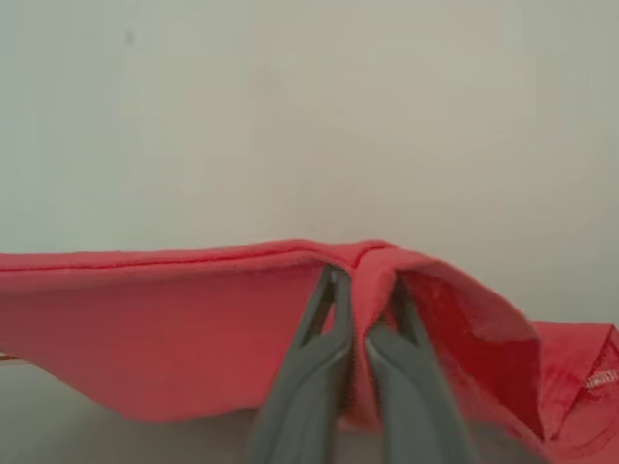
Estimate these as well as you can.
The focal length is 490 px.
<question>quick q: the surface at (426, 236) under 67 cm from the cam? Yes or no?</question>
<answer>yes</answer>
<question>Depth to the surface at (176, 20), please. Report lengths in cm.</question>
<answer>approx. 41.2 cm</answer>
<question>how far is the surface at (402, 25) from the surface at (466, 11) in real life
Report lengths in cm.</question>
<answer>approx. 4.5 cm</answer>
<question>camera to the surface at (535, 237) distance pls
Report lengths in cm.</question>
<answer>approx. 36.5 cm</answer>
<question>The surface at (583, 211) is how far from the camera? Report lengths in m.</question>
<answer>approx. 0.340 m</answer>
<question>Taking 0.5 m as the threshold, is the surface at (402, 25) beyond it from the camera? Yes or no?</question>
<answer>no</answer>
